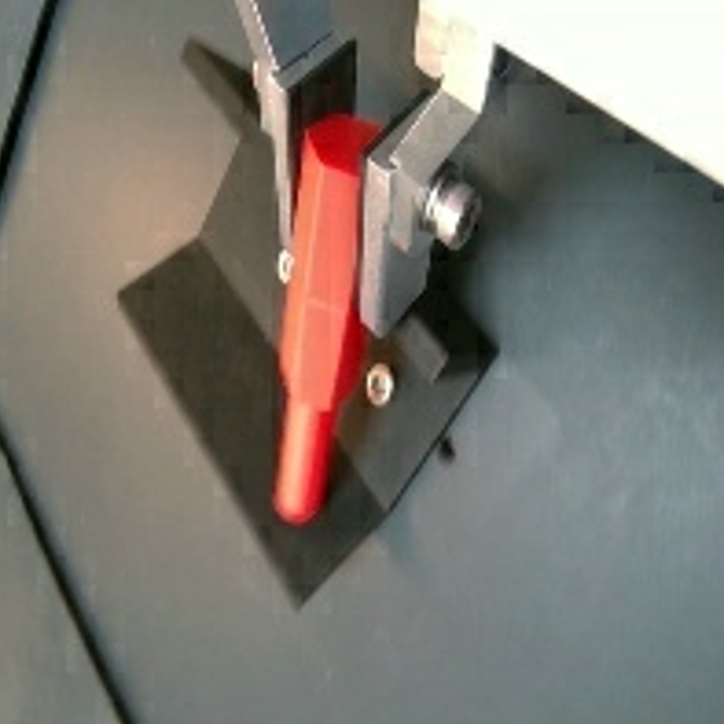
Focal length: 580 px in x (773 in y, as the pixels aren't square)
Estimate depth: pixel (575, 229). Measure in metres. 0.178 metres.
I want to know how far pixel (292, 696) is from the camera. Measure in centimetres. 23.5 centimetres.
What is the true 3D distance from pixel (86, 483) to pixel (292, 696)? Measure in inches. 5.7 inches.
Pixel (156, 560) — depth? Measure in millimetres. 273 millimetres.
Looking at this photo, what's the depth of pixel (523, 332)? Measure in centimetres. 18.6 centimetres.
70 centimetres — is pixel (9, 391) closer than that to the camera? Yes.
